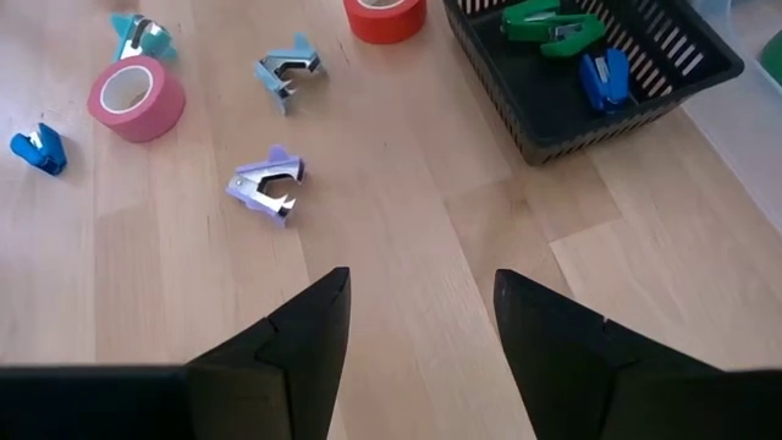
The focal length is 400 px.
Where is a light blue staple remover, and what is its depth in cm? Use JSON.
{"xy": [277, 73], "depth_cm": 29.1}
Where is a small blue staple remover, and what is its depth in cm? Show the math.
Location: (39, 146)
Opposite edges: (23, 133), (66, 164)
Span in pixels = √((66 - 23)² + (164 - 133)²) = 53 px
Physical span ≈ 3.9 cm
Distance from the camera = focal length × physical span / span in pixels = 400 × 3.9 / 53 = 29.4 cm
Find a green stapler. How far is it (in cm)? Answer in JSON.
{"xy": [551, 25], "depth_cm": 26.7}
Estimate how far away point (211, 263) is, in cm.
25.7
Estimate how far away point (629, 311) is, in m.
0.211
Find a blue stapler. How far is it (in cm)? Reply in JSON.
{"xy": [604, 75], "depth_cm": 24.6}
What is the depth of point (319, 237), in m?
0.252
